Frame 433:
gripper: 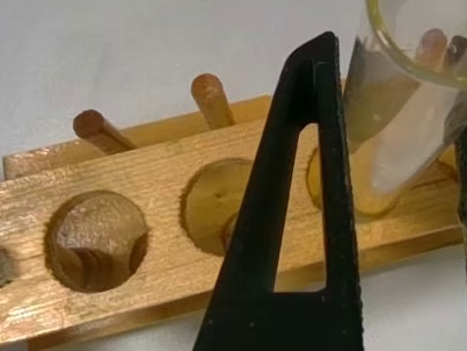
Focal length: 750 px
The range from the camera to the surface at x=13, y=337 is 17 cm.
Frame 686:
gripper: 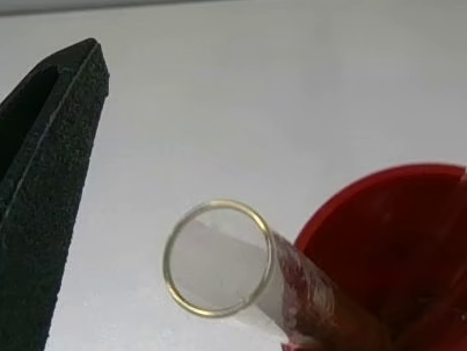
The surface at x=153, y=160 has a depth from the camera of 35 cm.
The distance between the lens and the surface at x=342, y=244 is 23 cm.
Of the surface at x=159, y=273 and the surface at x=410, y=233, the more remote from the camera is the surface at x=159, y=273.
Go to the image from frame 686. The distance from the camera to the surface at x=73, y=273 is 33 cm.
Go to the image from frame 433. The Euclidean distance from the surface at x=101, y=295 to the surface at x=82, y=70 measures 13 cm.
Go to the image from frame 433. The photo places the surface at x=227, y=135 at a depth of 17 cm.
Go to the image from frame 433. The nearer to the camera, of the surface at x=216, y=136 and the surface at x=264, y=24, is the surface at x=216, y=136.
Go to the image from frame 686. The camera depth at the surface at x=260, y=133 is 35 cm.
